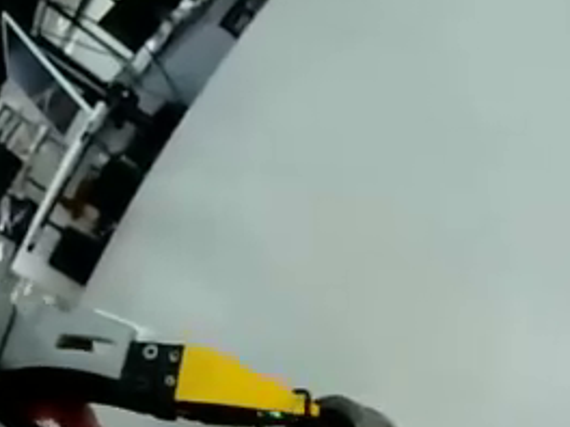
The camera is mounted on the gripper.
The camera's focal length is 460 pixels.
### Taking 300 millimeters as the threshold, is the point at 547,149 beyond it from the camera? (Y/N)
N.

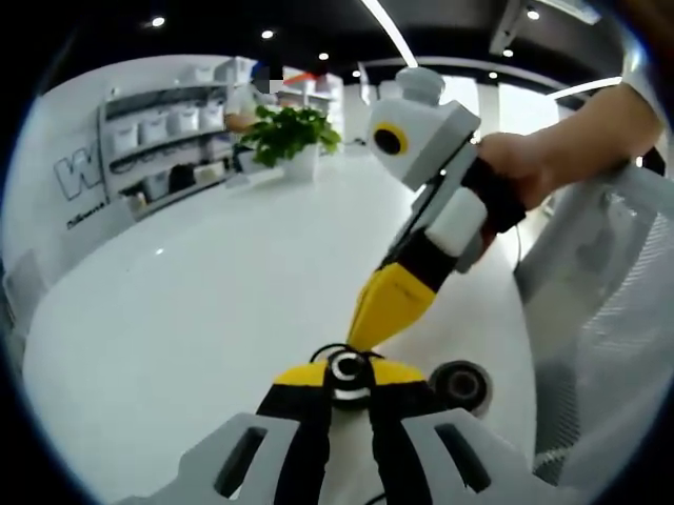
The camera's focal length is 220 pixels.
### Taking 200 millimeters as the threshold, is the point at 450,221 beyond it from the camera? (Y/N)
N.

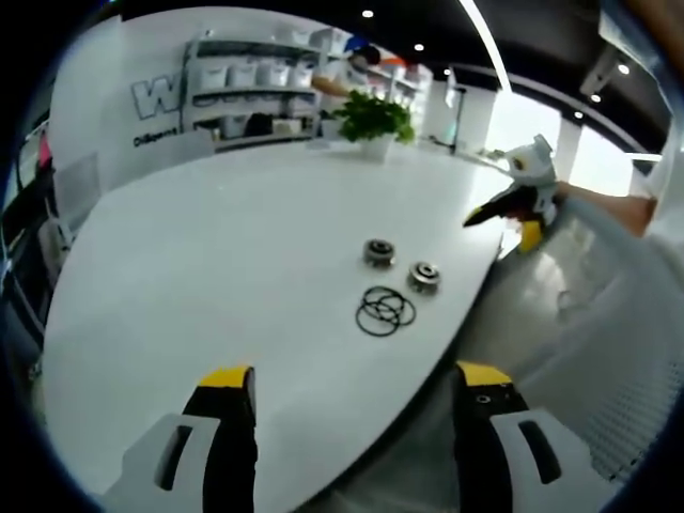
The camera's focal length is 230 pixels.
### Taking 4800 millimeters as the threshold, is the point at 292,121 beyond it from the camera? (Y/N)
N.

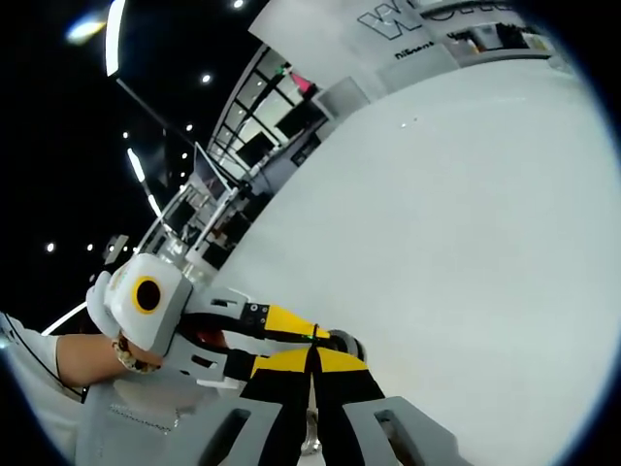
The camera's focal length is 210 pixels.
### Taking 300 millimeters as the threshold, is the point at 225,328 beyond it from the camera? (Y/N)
N.

